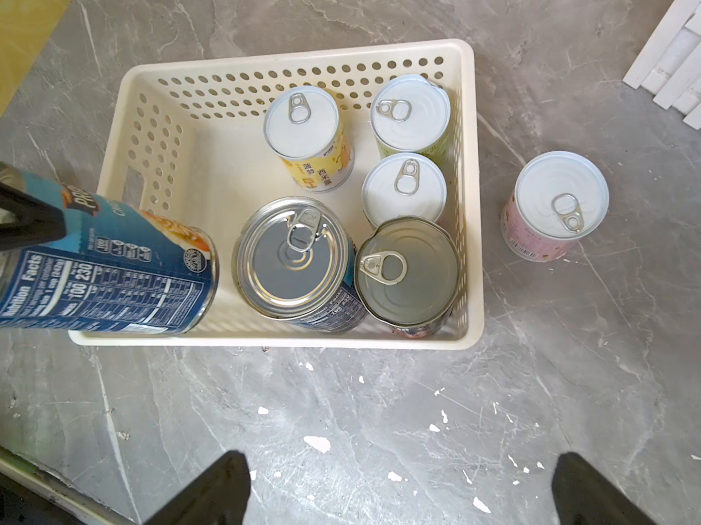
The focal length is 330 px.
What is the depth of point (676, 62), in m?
0.31
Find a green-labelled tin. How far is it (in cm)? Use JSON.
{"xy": [411, 116], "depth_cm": 30.6}
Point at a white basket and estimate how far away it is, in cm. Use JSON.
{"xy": [271, 338], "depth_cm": 25.8}
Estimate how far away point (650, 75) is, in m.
0.34
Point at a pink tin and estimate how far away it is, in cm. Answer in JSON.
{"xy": [554, 201], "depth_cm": 27.4}
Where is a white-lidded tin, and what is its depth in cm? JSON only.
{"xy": [404, 188], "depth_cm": 29.1}
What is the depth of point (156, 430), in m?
0.33
